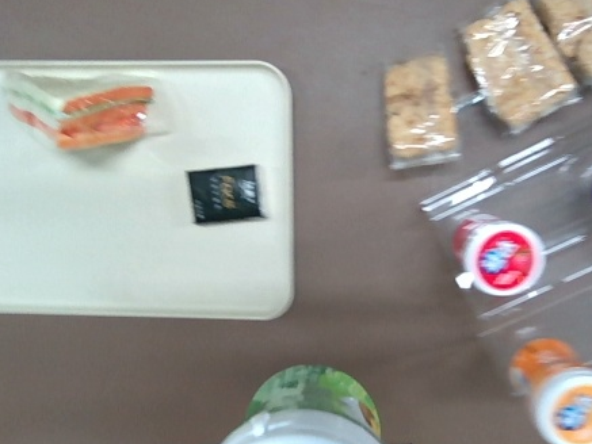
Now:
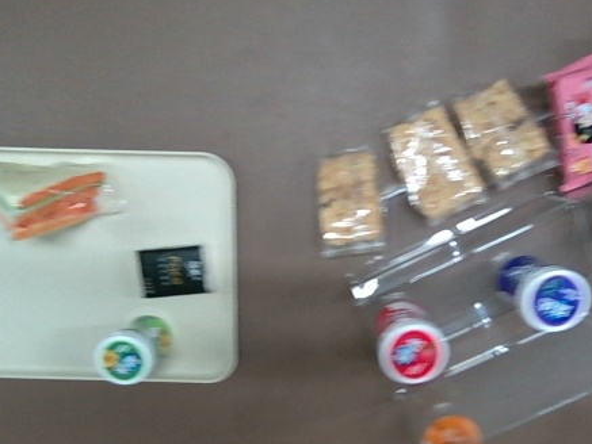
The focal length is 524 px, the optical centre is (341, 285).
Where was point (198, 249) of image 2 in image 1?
[252, 169]
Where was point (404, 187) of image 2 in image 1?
[481, 94]
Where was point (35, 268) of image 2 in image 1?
[81, 195]
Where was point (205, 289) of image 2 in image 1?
[260, 212]
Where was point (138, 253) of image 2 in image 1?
[188, 175]
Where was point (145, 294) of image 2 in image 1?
[195, 219]
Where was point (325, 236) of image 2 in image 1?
[394, 146]
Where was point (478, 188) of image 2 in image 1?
[570, 86]
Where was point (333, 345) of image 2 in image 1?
[399, 278]
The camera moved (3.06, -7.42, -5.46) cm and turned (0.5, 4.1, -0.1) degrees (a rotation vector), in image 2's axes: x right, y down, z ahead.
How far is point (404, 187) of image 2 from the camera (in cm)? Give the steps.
In image 1: (481, 94)
Lens distortion: small
Without the rotation = (481, 94) rotated by (-0.5, -4.1, 0.1) degrees = (441, 102)
Parallax in y = 102 − 187 = -85 px
Pixels from centre = 102 − 285 = -183 px
Depth = (focal length × move down − pixels from centre × move ahead) / parallax = (524 × (-7.42) − (-183) × (-5.46)) / (-85) = (-3888.08 − 999.18) / (-85) = -4887.26 / (-85) = 57.5 cm
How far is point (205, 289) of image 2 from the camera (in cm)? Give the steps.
In image 1: (260, 212)
Lens distortion: small
Without the rotation = (260, 212) rotated by (-0.5, -4.1, 0.1) degrees = (221, 216)
Parallax in y = 216 − 289 = -73 px
Pixels from centre = 216 − 285 = -69 px
Depth = (focal length × move down − pixels from centre × move ahead) / parallax = (524 × (-7.42) − (-69) × (-5.46)) / (-73) = (-3888.08 − 376.74) / (-73) = -4264.82 / (-73) = 58.4 cm
